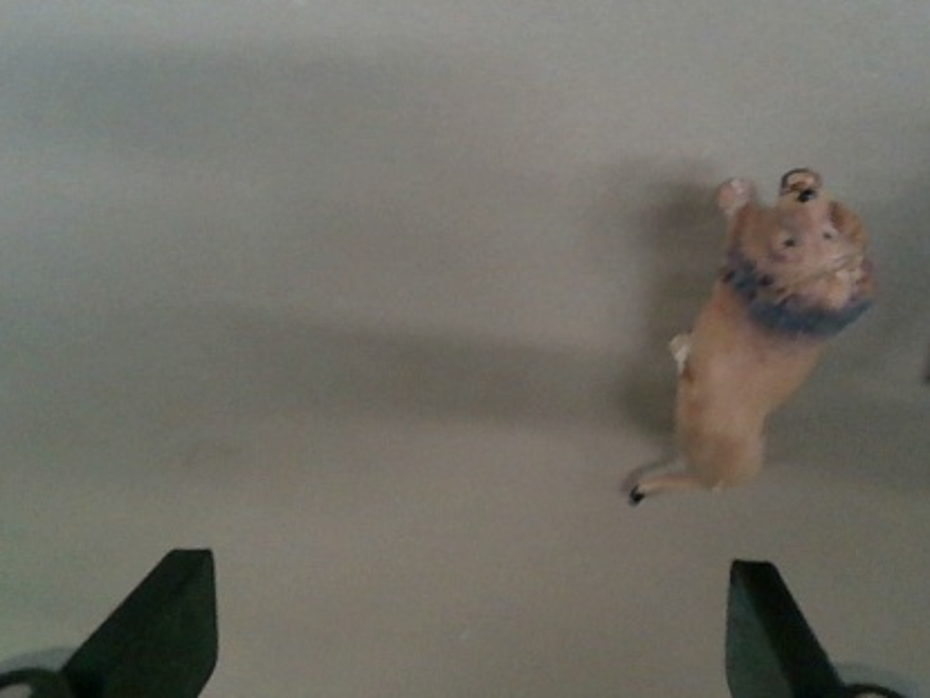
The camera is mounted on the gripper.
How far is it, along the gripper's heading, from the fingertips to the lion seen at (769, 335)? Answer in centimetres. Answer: Looks like 4cm.
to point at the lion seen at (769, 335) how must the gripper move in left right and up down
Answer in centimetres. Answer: Just 6cm right and 5cm up.
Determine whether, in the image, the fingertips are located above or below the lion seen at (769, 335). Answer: In the image, the fingertips are below the lion seen at (769, 335).
